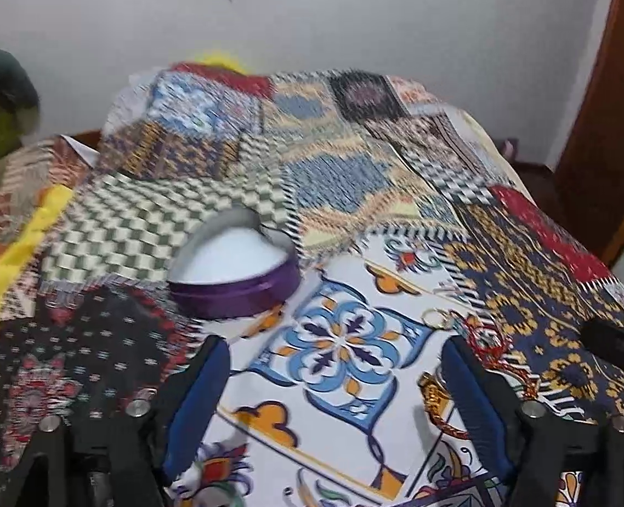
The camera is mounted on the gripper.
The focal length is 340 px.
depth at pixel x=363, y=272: 236 millimetres
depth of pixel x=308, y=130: 585 millimetres
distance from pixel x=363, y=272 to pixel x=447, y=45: 1545 millimetres
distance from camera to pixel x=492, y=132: 1641 millimetres
